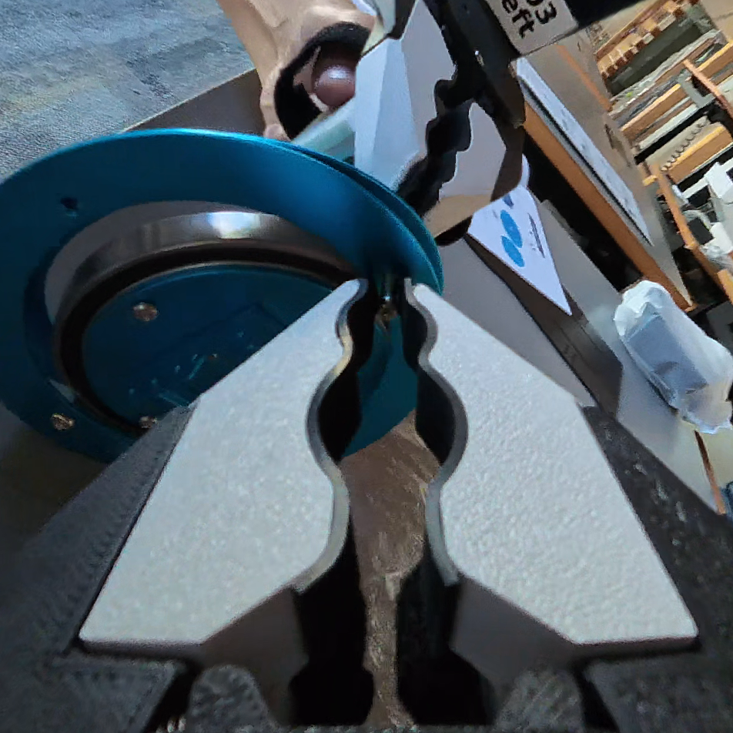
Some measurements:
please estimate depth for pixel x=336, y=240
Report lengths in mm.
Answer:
Roughly 142 millimeters.
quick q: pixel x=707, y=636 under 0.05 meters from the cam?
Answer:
no
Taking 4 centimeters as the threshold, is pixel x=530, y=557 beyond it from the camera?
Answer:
yes
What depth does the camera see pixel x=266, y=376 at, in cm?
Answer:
Its depth is about 10.4 centimeters.
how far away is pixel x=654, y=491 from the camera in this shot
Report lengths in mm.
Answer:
Somewhere near 79 millimeters.
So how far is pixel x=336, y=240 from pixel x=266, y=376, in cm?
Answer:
Best guess: 5.0 centimeters.
